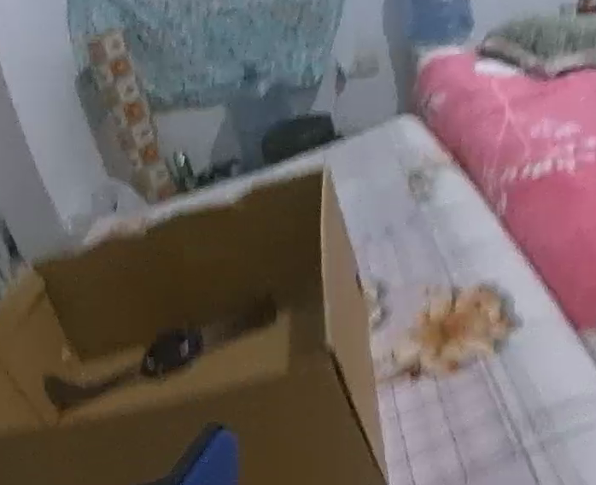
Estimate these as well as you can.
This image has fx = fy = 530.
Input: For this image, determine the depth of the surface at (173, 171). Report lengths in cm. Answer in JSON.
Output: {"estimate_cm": 224.2}
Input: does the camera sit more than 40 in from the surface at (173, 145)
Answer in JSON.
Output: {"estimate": true}
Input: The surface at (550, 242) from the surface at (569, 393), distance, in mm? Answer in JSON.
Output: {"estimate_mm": 156}
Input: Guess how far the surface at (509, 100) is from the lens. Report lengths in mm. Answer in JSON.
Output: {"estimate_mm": 636}
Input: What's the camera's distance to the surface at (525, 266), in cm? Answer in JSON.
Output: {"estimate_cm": 38.1}
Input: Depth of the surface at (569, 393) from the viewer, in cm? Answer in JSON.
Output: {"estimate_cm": 25.7}
